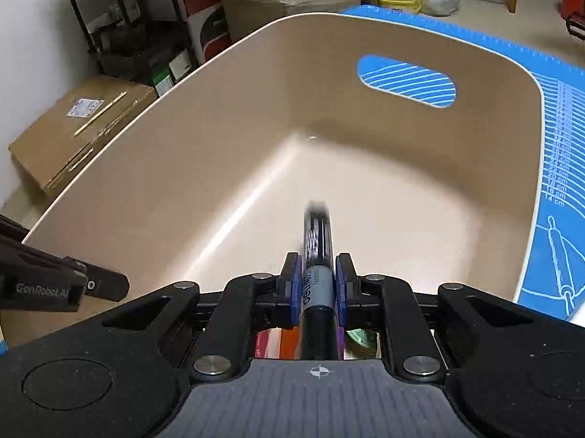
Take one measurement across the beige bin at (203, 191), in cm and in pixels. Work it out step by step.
Real size ~ 18.5 cm
Edge pixels: (284, 257), (285, 18)
Apparent size = sqrt((285 - 284)**2 + (257 - 18)**2) = 239 px
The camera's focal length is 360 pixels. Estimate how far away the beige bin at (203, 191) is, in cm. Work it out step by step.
Distance from the camera = focal length * real size / apparent size = 360 * 18.5 / 239 = 27.9 cm
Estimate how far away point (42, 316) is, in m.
0.13
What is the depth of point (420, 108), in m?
0.27
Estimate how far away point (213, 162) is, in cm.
25.7
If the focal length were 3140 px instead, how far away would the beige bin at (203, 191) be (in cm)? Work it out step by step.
Distance from the camera = focal length * real size / apparent size = 3140 * 18.5 / 239 = 243.1 cm
